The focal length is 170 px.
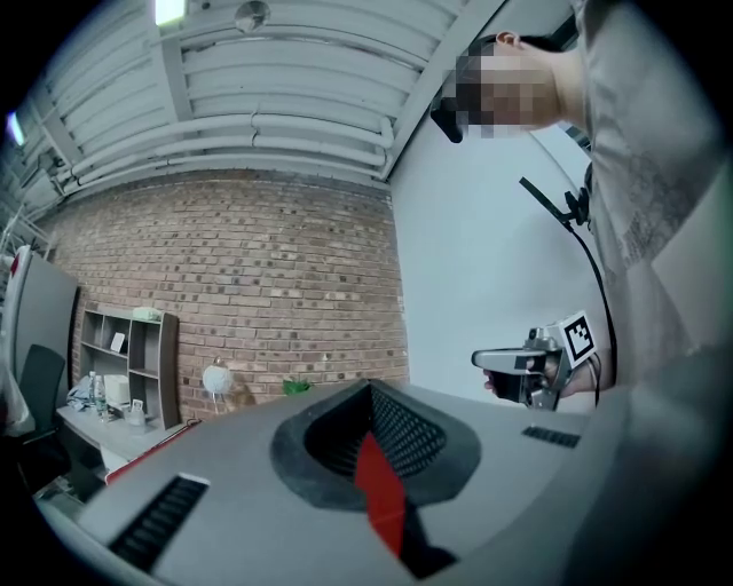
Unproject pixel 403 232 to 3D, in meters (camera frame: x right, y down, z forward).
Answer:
(0.278, -0.471, 1.288)

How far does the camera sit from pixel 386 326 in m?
1.113

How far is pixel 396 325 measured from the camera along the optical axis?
1141 millimetres

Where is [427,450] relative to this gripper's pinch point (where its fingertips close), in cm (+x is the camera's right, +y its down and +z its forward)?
(1.6, 1.0, -5.7)

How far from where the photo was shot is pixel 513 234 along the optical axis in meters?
0.566

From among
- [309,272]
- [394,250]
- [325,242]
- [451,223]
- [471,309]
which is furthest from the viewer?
[394,250]

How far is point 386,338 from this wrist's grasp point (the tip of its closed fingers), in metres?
1.015

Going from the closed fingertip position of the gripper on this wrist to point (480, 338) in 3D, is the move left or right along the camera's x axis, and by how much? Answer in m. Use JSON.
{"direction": "right", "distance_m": 0.492}

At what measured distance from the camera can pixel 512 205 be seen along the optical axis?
55.9cm

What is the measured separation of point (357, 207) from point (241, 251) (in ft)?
3.030

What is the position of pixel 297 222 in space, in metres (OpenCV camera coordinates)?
(-0.493, -0.495, 1.108)

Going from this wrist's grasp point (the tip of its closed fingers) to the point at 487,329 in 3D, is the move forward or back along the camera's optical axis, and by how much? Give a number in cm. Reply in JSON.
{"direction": "forward", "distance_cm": 54.3}

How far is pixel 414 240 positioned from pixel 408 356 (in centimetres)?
79.9

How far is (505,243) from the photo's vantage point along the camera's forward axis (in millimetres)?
599

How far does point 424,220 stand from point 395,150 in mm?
748

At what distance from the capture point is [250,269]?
3.023 feet

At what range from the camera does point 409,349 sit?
1112mm

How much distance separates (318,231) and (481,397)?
4.388ft

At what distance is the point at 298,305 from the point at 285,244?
415 mm

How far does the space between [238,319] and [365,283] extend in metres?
0.804

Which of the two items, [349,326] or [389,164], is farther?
[389,164]

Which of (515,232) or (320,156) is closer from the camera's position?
(515,232)

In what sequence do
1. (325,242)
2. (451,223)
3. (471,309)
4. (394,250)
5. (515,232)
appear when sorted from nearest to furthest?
(515,232), (471,309), (451,223), (325,242), (394,250)

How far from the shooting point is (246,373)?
2.510 ft

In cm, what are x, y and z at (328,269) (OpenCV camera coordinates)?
(-25.5, -15.3, 108.8)

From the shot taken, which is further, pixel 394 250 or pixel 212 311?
pixel 394 250

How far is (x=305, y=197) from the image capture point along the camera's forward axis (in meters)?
1.191
